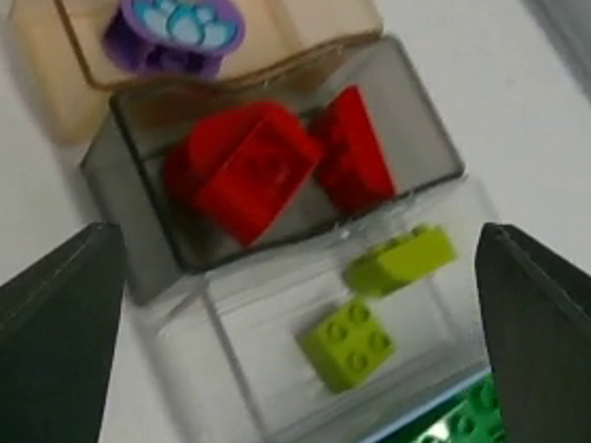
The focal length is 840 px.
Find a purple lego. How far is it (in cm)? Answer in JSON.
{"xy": [174, 24], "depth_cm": 39.5}
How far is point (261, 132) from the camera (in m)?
0.37
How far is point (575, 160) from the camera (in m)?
0.55
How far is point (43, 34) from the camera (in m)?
0.40
